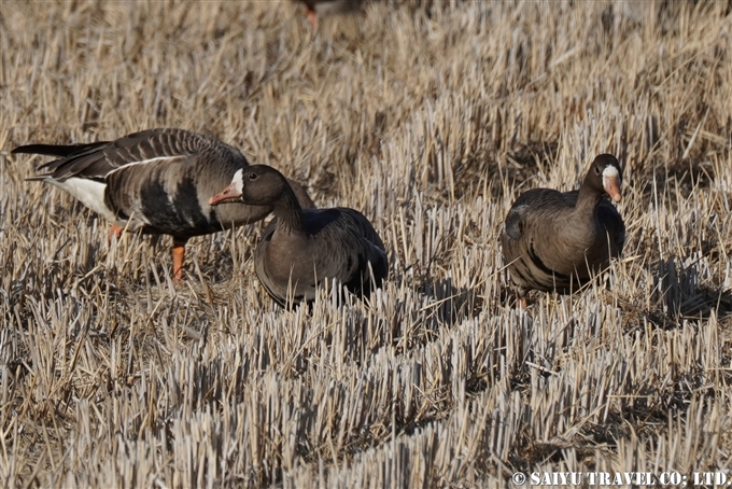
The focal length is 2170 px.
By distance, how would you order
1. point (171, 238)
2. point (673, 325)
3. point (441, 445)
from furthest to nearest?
point (171, 238) → point (673, 325) → point (441, 445)

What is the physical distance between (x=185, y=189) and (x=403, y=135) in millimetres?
3124

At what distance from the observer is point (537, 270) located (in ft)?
39.6

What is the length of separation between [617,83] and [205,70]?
425 centimetres

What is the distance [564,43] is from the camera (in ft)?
65.5

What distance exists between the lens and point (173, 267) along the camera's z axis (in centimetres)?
1419

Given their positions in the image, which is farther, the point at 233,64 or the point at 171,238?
the point at 233,64

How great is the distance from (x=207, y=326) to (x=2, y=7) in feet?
43.3

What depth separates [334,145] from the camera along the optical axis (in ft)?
54.8

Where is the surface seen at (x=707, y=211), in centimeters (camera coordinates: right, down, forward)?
(215, -21, 1366)

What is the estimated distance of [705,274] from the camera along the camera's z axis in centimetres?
1258

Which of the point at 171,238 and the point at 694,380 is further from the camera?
the point at 171,238

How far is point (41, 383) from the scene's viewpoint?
32.1ft

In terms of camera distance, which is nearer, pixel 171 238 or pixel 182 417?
pixel 182 417

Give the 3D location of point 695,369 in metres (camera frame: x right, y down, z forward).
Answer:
(1.51, 0.57, 9.95)

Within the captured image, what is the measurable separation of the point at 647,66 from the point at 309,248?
767cm

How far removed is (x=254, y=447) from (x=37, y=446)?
1.34 metres

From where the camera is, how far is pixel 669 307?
12.0m

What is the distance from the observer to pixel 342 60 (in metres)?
22.2

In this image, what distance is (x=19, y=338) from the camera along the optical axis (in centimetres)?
1109

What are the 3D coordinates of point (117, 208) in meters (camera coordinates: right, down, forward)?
(-1.61, -0.23, 14.11)

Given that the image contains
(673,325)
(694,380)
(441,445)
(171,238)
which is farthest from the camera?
(171,238)

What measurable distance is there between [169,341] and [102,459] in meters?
2.18
